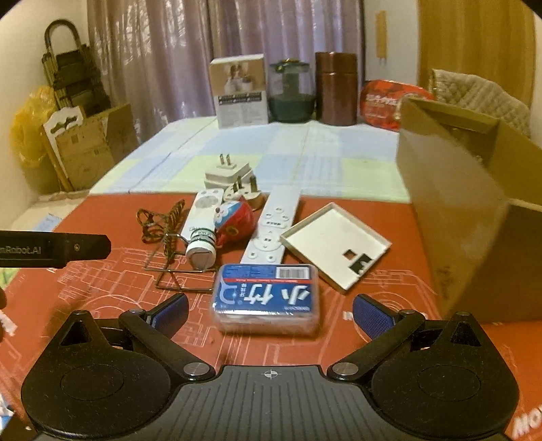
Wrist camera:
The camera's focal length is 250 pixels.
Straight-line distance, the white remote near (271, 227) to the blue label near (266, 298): 10.8 cm.
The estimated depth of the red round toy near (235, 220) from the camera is 26.0 cm.
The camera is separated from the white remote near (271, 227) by 28.0 cm.
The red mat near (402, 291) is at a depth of 21.1 cm.
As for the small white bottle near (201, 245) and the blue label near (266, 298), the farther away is the small white bottle.
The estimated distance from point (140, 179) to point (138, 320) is 43.5 cm.
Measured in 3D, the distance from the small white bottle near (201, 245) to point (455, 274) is 23.3 cm.
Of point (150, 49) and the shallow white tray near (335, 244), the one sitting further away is point (150, 49).
